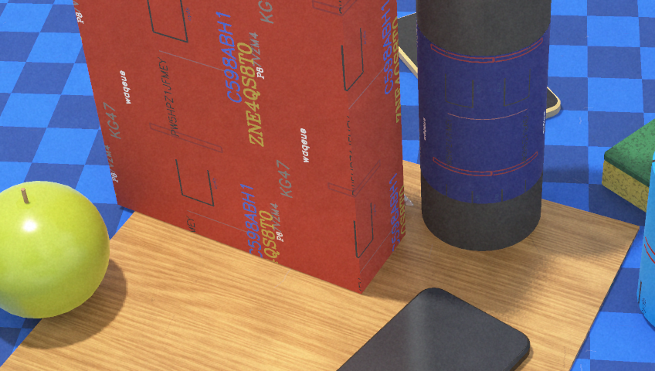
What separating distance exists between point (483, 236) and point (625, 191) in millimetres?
103

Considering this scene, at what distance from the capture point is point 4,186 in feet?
3.147

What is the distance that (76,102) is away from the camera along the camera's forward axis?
102.3 centimetres

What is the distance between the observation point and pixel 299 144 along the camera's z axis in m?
0.801

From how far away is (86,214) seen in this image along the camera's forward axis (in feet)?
2.735

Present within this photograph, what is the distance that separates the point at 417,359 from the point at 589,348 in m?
0.101

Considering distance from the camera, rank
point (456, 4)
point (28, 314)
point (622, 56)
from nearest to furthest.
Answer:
point (456, 4) → point (28, 314) → point (622, 56)

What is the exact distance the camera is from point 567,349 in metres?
0.816

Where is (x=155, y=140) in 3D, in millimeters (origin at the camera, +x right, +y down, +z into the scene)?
(-105, -28, 868)

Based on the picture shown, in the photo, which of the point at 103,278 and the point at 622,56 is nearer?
the point at 103,278

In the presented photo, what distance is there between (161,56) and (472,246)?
225 mm

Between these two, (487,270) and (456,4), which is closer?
(456,4)

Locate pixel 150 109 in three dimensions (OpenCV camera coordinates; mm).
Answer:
(-106, -46, 852)

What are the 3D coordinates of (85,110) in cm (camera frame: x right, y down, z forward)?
(-17.3, -5.3, 101.5)

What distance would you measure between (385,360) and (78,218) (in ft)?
0.644

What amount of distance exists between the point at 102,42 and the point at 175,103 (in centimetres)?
5.6

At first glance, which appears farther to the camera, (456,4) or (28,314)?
(28,314)

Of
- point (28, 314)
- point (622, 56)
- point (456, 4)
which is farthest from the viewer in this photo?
point (622, 56)

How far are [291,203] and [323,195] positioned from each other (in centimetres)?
2.8

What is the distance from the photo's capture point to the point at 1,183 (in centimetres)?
96.2

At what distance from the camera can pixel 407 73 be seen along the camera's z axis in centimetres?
102.4

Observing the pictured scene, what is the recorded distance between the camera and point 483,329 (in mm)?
821

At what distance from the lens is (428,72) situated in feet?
2.659
